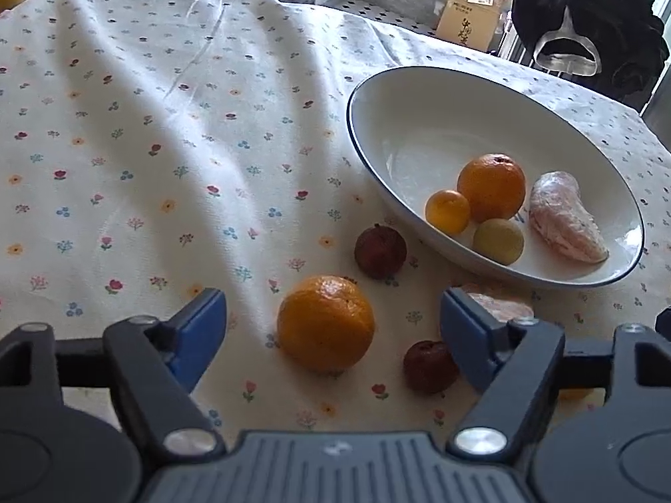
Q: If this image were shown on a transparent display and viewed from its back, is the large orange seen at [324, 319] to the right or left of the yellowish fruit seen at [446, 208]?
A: right
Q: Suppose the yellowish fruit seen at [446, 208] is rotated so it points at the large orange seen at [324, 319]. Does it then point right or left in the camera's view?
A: left
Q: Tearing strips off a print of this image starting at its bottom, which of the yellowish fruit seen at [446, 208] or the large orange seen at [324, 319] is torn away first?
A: the large orange
